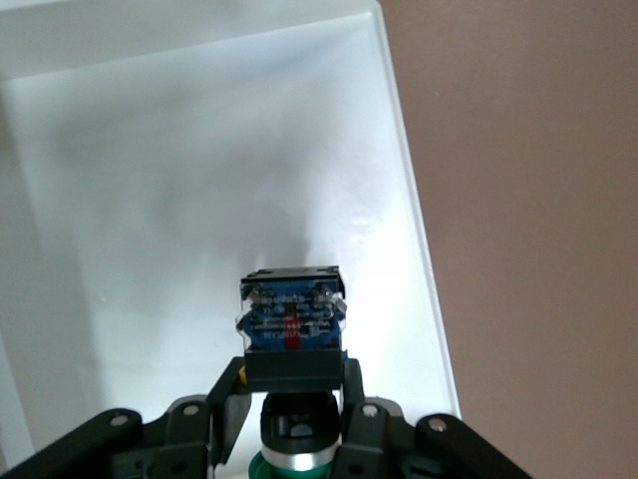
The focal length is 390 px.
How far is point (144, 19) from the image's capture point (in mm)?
195

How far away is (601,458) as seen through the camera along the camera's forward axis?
328mm

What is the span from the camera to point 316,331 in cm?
12.8

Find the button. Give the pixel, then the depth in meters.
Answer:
(290, 325), 0.128 meters

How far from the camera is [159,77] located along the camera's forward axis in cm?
21.5

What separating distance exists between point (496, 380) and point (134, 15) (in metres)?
0.354

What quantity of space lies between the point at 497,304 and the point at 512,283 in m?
0.021

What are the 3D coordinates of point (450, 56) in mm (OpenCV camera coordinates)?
(99, -142, 295)

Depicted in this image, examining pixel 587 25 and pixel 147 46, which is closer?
pixel 147 46

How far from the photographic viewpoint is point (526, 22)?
297 mm

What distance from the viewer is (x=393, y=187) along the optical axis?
8.92 inches

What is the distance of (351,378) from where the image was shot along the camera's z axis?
0.138 meters

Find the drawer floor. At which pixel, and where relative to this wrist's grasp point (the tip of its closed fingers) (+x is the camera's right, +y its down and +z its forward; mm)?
(198, 179), offset (-59, -95, 57)

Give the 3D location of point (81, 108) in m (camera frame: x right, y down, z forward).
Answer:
(-0.134, -0.074, 0.213)

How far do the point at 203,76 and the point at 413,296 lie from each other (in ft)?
0.577

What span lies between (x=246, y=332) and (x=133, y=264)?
0.126 metres

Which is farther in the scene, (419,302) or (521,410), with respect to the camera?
(521,410)

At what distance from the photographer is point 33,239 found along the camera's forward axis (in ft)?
0.709

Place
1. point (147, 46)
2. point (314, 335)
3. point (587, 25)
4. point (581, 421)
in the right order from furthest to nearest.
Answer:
point (581, 421)
point (587, 25)
point (147, 46)
point (314, 335)
